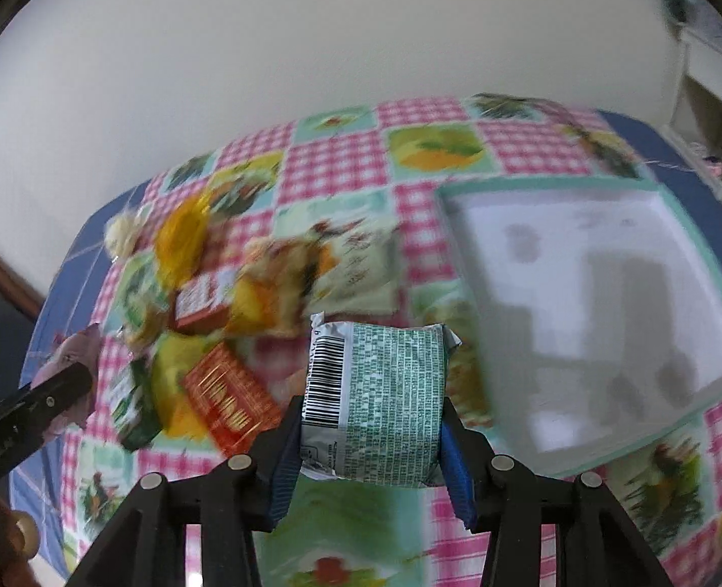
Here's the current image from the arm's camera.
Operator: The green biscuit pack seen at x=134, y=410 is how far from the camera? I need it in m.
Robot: 0.188 m.
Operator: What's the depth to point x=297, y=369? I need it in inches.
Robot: It's about 8.4 in away.
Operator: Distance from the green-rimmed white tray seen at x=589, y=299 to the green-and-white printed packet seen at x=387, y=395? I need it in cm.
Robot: Best guess: 19.6 cm.
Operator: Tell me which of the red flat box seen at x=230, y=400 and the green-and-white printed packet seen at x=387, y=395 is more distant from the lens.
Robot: The red flat box is further away.
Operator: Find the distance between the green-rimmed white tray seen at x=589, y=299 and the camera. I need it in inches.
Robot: Roughly 7.6 in from the viewpoint.
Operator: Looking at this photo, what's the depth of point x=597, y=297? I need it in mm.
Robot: It's roughly 192 mm from the lens.
